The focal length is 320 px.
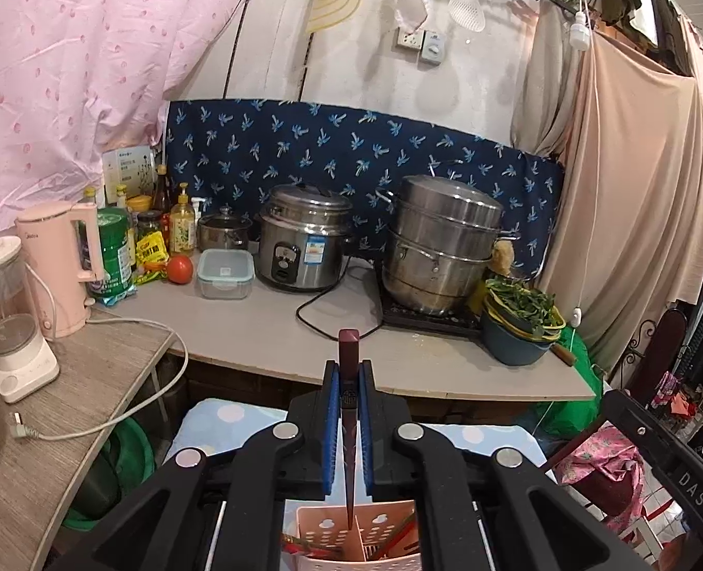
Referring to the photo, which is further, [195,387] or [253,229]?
[253,229]

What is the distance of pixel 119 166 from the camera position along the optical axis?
2.383 feet

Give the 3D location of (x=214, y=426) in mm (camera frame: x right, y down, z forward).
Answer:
(-230, 239, 465)

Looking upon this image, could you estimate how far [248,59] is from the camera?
89.6 centimetres

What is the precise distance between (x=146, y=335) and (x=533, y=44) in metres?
1.579

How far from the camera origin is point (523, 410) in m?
0.842

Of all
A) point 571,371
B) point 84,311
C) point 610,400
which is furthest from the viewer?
point 571,371

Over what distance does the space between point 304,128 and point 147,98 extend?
0.533 m

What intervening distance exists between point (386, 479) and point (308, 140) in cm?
102.4

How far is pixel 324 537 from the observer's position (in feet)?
0.909

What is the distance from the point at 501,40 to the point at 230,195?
1.216m

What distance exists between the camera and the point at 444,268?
0.723 m

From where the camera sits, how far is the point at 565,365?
77.7cm

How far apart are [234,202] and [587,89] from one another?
135.7 centimetres

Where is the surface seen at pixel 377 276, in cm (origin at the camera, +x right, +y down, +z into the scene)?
(8.2, -2.9, 100.3)

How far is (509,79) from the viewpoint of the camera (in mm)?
939

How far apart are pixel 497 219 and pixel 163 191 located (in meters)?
0.969

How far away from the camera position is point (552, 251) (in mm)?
972

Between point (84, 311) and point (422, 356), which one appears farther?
point (422, 356)

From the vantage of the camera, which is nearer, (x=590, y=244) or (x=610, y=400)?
(x=610, y=400)

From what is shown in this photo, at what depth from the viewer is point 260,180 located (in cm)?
101.5

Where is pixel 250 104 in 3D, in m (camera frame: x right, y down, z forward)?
(-0.329, -0.592, 0.880)

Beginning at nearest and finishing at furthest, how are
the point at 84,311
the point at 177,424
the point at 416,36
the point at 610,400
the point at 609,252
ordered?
1. the point at 610,400
2. the point at 84,311
3. the point at 177,424
4. the point at 416,36
5. the point at 609,252
